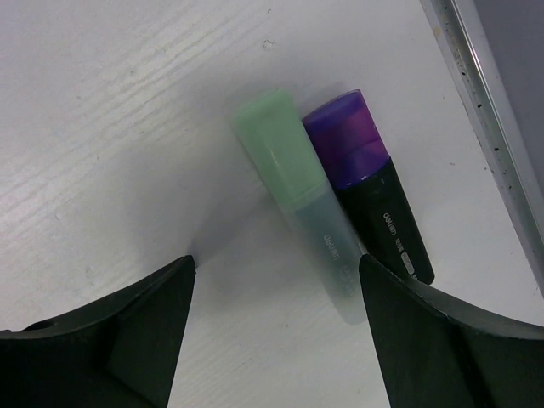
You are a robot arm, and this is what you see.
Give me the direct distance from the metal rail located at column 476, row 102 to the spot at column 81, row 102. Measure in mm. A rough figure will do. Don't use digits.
one hundred seventy-nine millimetres
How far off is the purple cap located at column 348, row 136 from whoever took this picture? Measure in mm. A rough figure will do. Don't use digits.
one hundred thirty-two millimetres
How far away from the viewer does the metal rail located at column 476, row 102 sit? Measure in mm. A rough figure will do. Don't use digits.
one hundred sixty-six millimetres
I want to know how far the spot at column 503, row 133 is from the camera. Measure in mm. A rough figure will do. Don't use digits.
one hundred seventy-four millimetres
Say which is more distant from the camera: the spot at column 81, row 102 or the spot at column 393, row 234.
the spot at column 393, row 234
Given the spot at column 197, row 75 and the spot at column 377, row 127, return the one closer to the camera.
the spot at column 197, row 75
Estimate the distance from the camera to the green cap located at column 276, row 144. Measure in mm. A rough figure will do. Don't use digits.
one hundred twenty-seven millimetres
